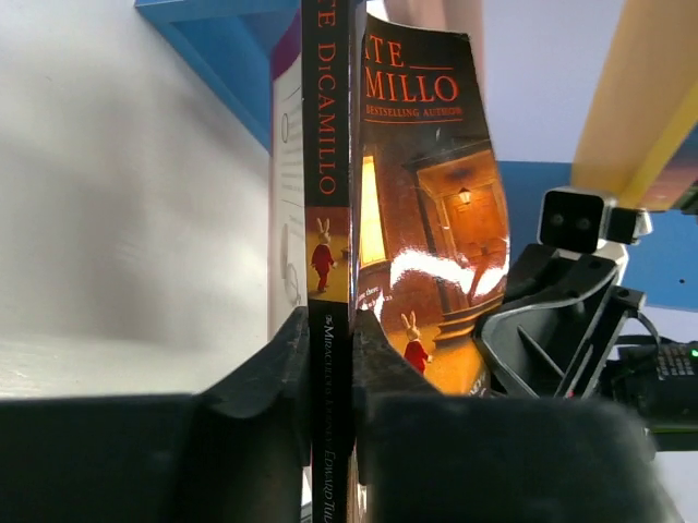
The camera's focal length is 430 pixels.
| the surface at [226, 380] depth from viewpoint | 8.4 cm |
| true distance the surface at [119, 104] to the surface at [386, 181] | 14.0 cm |
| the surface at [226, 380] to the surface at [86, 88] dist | 17.8 cm |
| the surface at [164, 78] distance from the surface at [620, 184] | 30.9 cm |
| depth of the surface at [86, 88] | 19.2 cm |
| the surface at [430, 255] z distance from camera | 18.2 cm |
